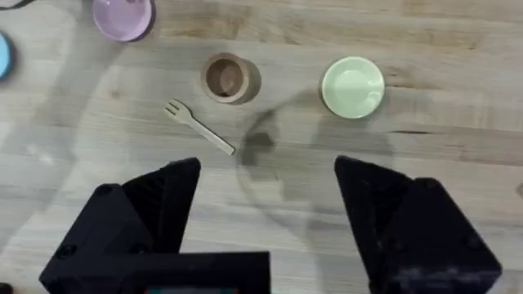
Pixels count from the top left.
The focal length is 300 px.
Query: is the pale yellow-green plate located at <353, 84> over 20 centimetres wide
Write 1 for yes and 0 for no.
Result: 0
